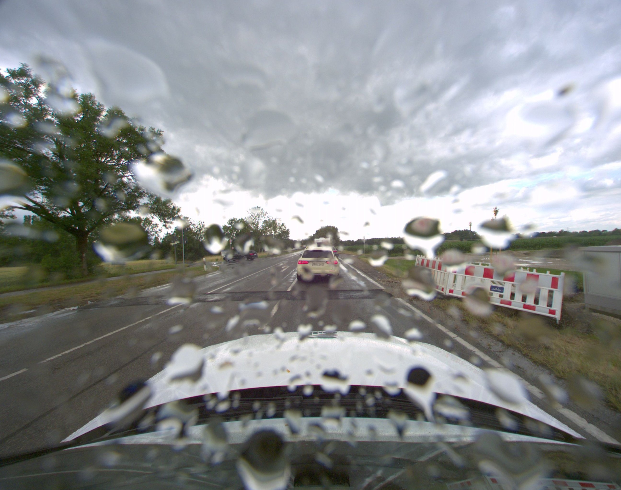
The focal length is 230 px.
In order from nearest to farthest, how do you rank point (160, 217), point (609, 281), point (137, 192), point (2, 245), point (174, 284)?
1. point (609, 281)
2. point (174, 284)
3. point (137, 192)
4. point (160, 217)
5. point (2, 245)

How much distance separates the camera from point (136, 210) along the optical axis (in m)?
20.9

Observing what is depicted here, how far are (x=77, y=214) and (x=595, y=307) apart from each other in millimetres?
26153

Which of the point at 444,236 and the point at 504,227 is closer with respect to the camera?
the point at 504,227

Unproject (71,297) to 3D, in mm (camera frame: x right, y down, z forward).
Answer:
(-9463, 2051, 9036)

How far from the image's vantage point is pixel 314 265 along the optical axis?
9271mm

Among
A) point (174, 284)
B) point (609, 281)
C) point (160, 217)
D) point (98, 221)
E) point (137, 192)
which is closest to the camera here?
point (609, 281)

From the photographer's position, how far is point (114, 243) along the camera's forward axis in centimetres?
5491

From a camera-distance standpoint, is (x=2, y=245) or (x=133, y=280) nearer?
(x=133, y=280)

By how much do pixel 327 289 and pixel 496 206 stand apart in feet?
39.0

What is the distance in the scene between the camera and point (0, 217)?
16.7 m

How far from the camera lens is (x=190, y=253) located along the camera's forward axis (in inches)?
2173

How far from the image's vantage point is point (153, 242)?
6030 cm

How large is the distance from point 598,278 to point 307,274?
9.60m

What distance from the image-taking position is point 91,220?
15029 millimetres

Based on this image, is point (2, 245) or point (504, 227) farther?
point (2, 245)

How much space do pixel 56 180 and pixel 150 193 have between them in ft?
22.4

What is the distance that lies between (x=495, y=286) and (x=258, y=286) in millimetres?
8745

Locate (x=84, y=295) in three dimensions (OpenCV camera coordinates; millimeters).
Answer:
(-9370, 2093, 9442)

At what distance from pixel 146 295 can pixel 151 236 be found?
6336cm

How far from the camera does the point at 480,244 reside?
40478mm

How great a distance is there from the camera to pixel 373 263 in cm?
1858

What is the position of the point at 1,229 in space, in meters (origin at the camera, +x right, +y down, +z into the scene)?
(-71.51, -3.21, 53.00)
